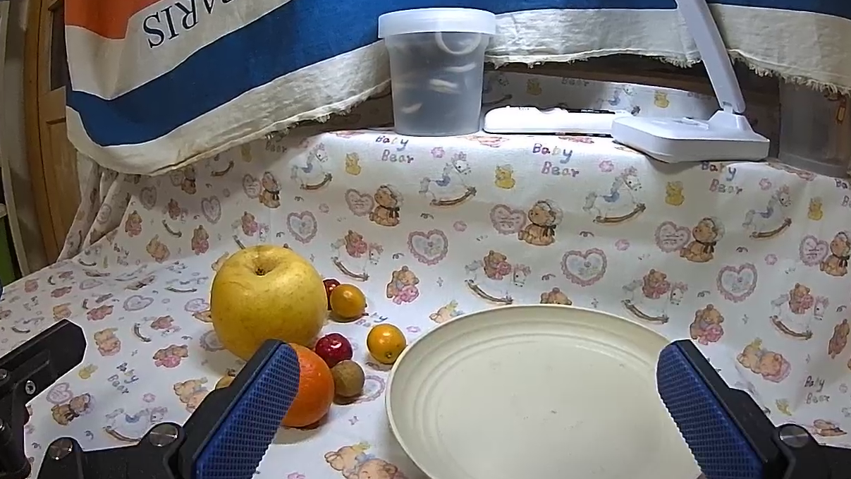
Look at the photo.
Prompt: Is the lidded plastic tub @ x=438, y=73 small enough across to fit between gripper fingers set to 3.4 cm? Write 1 for yes and 0 for no.
Response: 0

Prompt: Along the horizontal axis of the image, is the large yellow apple left or right of the empty cream plate @ x=536, y=412?
Response: Left.

Prompt: Does the lidded plastic tub @ x=438, y=73 appear to the left or to the right of the large yellow apple in the frame?
Response: Right.

